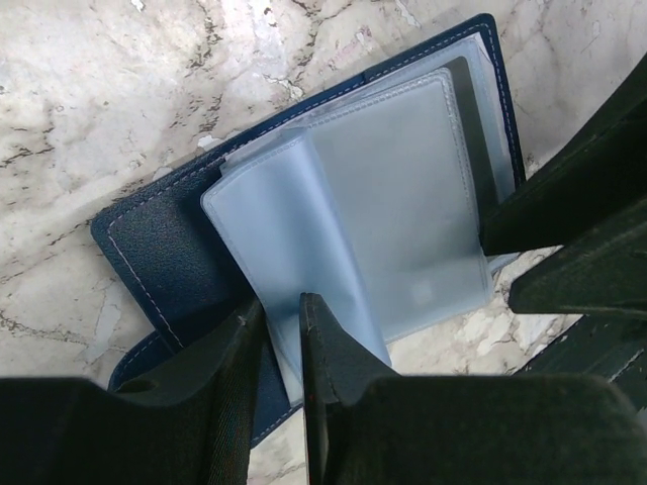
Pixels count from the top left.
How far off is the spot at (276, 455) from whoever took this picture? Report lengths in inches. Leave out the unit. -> 6.9
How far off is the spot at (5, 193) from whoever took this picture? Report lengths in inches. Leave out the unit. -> 4.3
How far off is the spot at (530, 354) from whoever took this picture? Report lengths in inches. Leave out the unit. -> 10.2
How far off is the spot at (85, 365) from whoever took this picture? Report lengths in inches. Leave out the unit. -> 5.1
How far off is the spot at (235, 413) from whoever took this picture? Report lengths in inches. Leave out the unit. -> 3.2
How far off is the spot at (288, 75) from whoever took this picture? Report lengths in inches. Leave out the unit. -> 5.8
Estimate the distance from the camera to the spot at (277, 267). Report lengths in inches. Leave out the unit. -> 5.5
